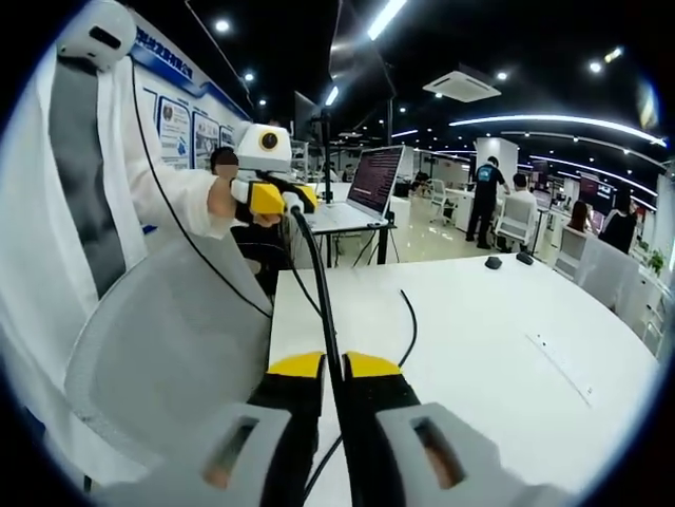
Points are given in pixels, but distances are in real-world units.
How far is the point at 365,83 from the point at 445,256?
2.59 m

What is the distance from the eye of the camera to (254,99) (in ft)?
11.27

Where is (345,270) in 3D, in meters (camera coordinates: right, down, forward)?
(0.026, 0.050, 0.695)

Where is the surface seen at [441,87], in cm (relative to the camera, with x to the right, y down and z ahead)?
(150.9, -242.3, 227.2)

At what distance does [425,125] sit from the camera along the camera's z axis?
4625 millimetres

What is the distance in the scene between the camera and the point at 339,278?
64.9cm

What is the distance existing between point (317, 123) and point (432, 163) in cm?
443.1

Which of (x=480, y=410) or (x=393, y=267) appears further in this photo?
(x=393, y=267)

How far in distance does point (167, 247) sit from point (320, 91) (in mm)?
4405

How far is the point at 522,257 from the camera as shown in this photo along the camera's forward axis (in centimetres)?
76.1

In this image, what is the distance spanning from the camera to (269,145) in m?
0.26

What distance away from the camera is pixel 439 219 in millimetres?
4257

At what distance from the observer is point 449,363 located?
0.34 metres

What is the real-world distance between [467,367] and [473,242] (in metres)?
3.54

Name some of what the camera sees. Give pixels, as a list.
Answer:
- cable [323,286]

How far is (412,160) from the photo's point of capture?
4938 mm

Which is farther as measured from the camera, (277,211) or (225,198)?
(225,198)

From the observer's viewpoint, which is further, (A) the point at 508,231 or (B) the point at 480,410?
(A) the point at 508,231
